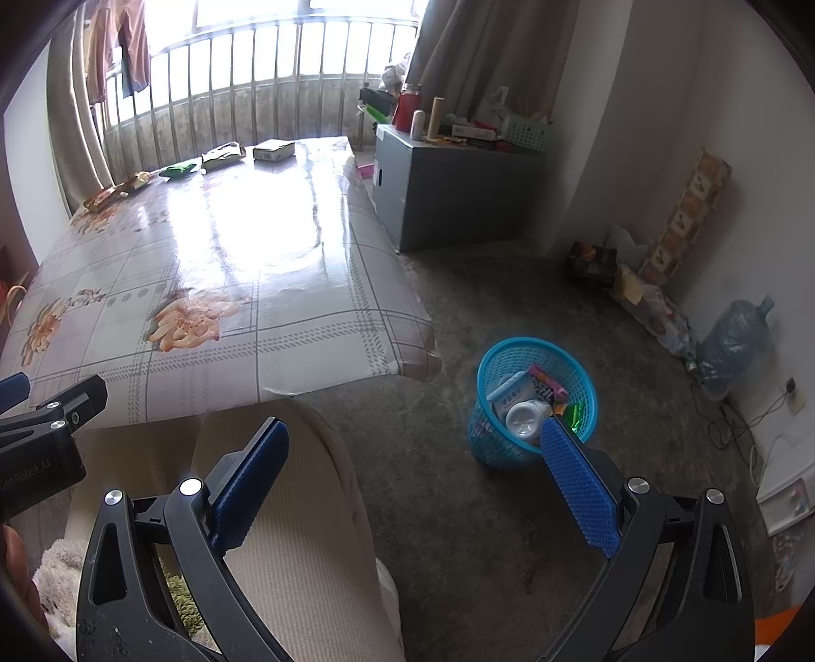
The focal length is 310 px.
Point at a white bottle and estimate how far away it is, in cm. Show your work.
Location: (527, 417)
Edge pixels: (515, 437), (536, 400)
Size in the image = √((536 − 515)² + (437 − 400)²) = 43 px
Physical size ≈ 6.8 cm
Depth = focal length × physical size / size in the image = 310 × 6.8 / 43 = 49.0 cm
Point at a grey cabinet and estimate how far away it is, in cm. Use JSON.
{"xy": [449, 188], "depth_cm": 97.8}
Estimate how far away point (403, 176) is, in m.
0.929
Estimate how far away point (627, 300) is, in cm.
107.6
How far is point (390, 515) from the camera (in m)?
0.552
